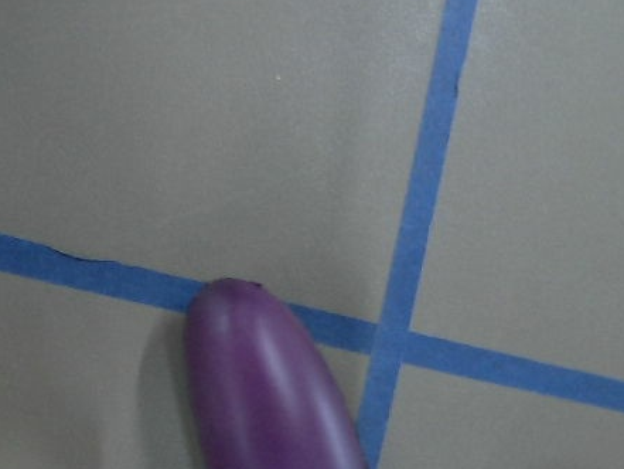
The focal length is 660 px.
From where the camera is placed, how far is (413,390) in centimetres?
20.1

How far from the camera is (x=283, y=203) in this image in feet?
0.635

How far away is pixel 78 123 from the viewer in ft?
0.592

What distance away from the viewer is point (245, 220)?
19.1 centimetres

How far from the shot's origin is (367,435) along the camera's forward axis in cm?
19.7

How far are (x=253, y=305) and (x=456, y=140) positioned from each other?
0.085 metres

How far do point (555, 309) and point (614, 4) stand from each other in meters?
0.100

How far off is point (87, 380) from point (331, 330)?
0.236 feet

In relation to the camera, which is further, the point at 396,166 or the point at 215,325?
the point at 396,166

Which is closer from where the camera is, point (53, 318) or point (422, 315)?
point (53, 318)

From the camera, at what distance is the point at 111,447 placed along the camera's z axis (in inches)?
7.07

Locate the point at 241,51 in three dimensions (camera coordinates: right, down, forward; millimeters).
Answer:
(-21, -53, 192)

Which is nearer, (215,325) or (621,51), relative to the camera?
(215,325)

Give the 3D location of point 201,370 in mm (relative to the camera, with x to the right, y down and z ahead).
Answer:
(-28, 35, 166)

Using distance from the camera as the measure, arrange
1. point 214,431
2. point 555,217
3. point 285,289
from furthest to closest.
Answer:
point 555,217, point 285,289, point 214,431

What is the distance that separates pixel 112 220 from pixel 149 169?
18mm

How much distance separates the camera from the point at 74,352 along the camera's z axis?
0.585 feet

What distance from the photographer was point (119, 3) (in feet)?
0.604

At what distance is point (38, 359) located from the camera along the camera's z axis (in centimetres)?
17.6

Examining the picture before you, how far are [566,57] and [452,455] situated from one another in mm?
130

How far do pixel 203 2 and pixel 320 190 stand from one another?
64 millimetres

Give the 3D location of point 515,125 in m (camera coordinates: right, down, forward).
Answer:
(0.063, -0.034, 0.212)

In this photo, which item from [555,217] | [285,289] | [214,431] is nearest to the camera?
[214,431]
